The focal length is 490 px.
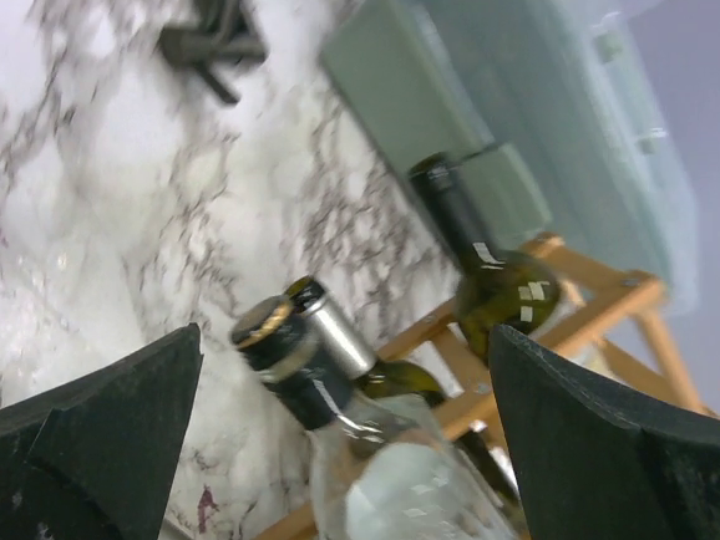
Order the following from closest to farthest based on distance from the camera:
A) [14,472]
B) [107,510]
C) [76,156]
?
1. [14,472]
2. [107,510]
3. [76,156]

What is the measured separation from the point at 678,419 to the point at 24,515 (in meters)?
0.101

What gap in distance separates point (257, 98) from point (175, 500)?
31.3 centimetres

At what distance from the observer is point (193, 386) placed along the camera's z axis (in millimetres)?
142

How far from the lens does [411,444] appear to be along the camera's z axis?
0.207 m

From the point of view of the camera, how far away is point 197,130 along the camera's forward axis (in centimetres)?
36.9

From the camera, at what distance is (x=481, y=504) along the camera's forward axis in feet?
0.704

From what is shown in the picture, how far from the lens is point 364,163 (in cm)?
49.6

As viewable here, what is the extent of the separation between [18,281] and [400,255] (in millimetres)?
330

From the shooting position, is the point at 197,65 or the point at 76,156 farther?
the point at 197,65

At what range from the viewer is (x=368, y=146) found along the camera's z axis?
50.6 cm

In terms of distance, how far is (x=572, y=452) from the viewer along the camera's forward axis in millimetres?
88

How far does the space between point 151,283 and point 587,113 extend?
353 millimetres

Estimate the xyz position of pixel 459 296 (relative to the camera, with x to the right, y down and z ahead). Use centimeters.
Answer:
(6.6, 1.8, 32.4)

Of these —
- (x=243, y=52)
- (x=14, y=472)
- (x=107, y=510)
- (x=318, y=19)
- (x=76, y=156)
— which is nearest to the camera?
(x=14, y=472)

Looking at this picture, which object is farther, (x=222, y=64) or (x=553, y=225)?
(x=553, y=225)

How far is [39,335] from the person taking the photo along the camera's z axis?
0.268m

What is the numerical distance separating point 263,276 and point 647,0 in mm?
650

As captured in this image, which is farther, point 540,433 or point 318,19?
point 318,19

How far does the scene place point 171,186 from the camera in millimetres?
344

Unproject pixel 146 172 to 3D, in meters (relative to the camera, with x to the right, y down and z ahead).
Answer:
(-0.146, -0.067, 0.333)

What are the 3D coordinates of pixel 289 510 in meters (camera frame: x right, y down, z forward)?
(-0.051, 0.175, 0.350)

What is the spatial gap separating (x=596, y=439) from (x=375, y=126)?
1.459 feet
